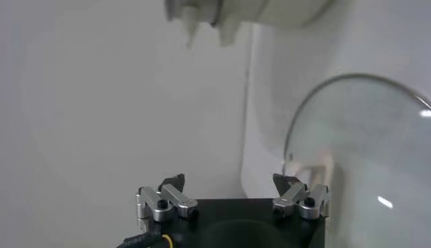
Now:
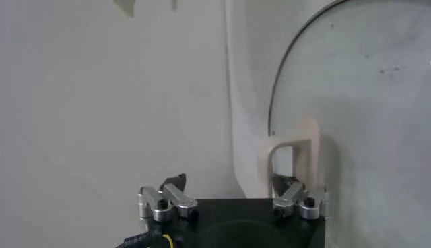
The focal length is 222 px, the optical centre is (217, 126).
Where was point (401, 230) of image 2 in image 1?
[383, 236]
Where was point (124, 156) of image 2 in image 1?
[144, 157]
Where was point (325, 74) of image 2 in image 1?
[340, 121]
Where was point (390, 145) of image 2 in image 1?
[381, 179]
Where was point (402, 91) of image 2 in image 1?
[392, 146]
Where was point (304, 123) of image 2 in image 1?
[318, 153]
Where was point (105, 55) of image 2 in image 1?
[141, 67]
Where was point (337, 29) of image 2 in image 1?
[352, 93]
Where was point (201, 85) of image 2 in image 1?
[221, 102]
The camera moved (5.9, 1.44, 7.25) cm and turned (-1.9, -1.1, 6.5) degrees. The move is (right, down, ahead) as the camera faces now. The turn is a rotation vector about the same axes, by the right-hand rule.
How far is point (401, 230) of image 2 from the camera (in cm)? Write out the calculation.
Same point in image 1: (383, 236)
Lens distortion: small
Corrected for the turn = (383, 236) rotated by (1.9, 1.1, -6.5) degrees = (398, 209)
Shift in y = 209 - 230 = -21 px
Pixels from centre = 209 - 126 = 83 px
Depth = (focal length · move down - pixels from centre · move ahead) / shift = (222 · 1.44 - 83 · 7.25) / (-21) = (319.68 - 601.75) / (-21) = -282.07 / (-21) = 13.4 cm
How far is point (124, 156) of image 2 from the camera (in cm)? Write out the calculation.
Same point in image 1: (144, 157)
Lens distortion: small
Corrected for the turn = (144, 157) rotated by (1.9, 1.1, -6.5) degrees = (153, 157)
Shift in x = 153 - 124 = 29 px
Pixels from centre = 153 - 217 = -64 px
Depth = (focal length · move right - pixels from centre · move ahead) / shift = (222 · 5.9 - (-64) · 7.25) / 29 = (1309.8 - (-464)) / 29 = 1773.8 / 29 = 61.2 cm
